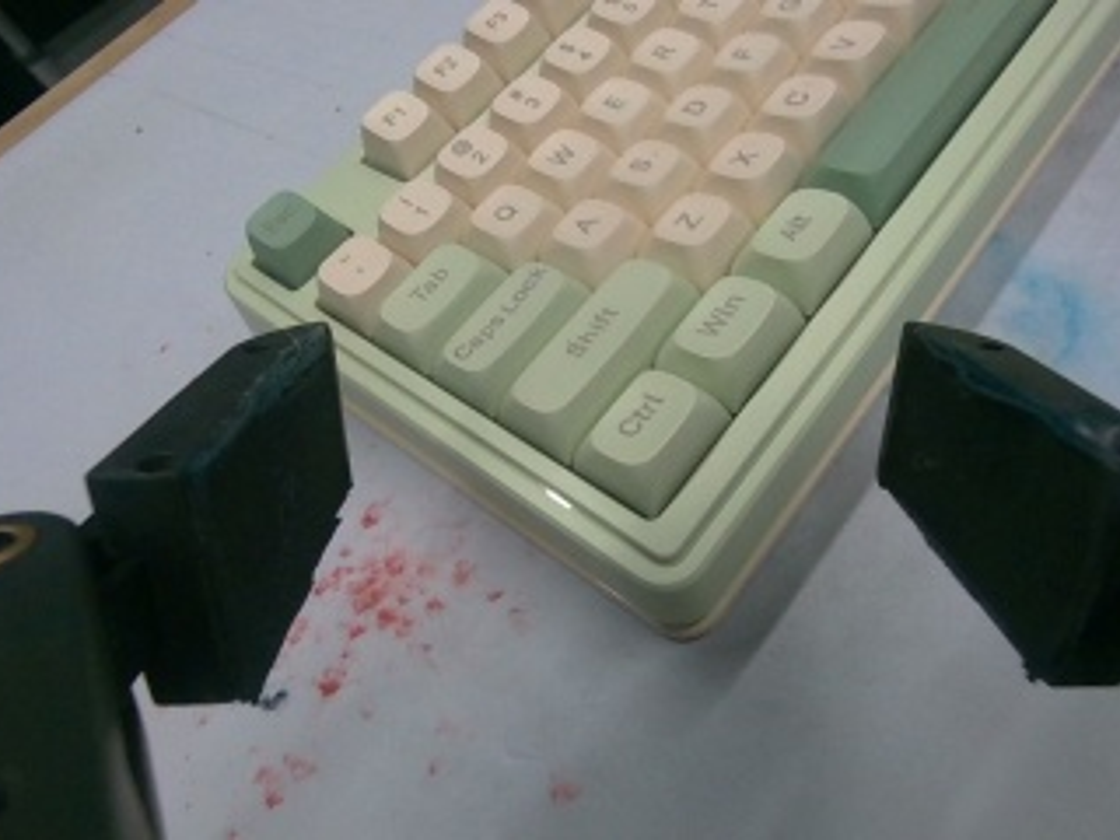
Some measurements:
<question>What's the camera's distance to the Ctrl key at pixel (649, 432)?
a. 3.1 in
b. 4.8 in
c. 11.8 in
d. 7.6 in</question>
<answer>b.</answer>
<question>Estimate the Ctrl key at pixel (649, 432)'s real width, not how big it looks in the image.
a. 0.4 in
b. 1.8 in
c. 0.2 in
d. 0.9 in</question>
<answer>d.</answer>
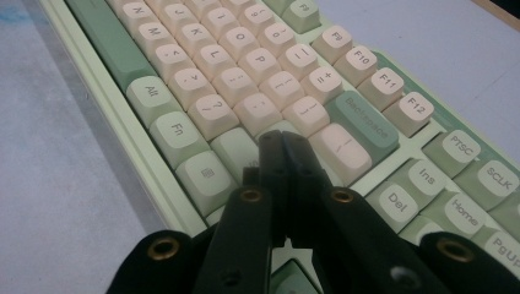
<question>What's the camera's distance to the long cream key at pixel (340, 150)?
a. 8.7 in
b. 4.6 in
c. 16.8 in</question>
<answer>b.</answer>
